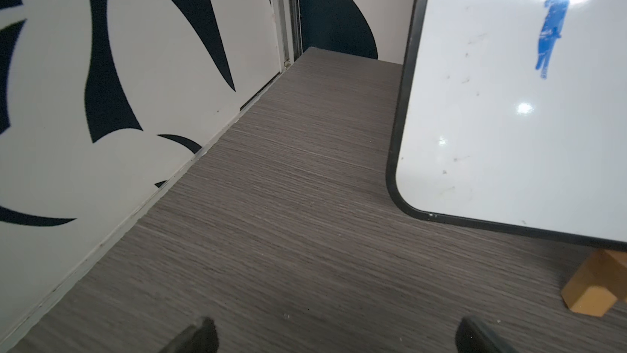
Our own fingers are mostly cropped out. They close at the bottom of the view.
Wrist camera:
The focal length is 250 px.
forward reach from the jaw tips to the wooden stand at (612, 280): 4 cm.
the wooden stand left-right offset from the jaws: Right 15 cm.
